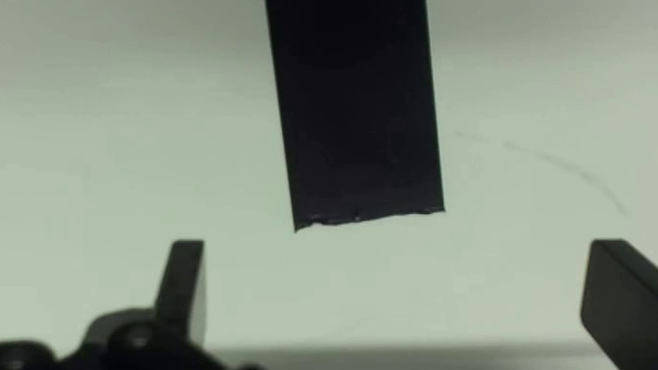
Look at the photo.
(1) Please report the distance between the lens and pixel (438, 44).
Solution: 225 millimeters
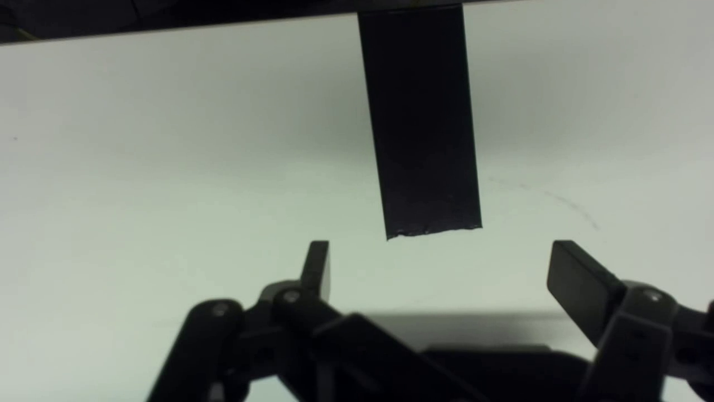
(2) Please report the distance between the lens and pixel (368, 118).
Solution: 201 millimeters
